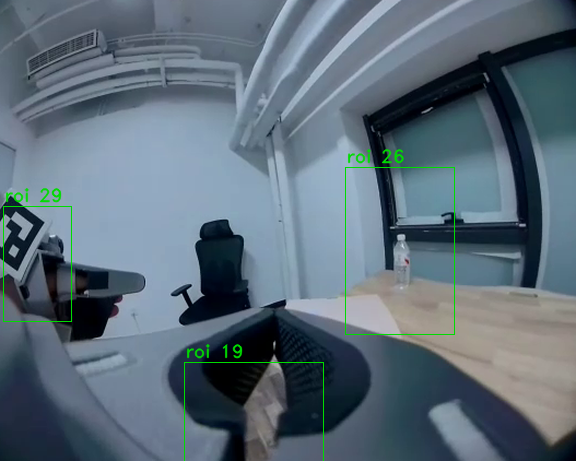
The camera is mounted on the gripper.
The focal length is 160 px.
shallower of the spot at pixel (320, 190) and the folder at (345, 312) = The folder at (345, 312).
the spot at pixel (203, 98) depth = 158 cm.
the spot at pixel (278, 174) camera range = 149 cm.
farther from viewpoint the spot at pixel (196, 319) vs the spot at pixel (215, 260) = The spot at pixel (215, 260).
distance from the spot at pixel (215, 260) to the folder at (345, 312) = 139 cm.
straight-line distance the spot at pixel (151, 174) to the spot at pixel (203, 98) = 116 cm.
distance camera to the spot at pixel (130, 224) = 126 cm.
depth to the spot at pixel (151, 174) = 136 cm.
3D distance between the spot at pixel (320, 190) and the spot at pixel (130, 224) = 189 cm.
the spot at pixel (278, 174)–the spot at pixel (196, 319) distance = 144 cm.
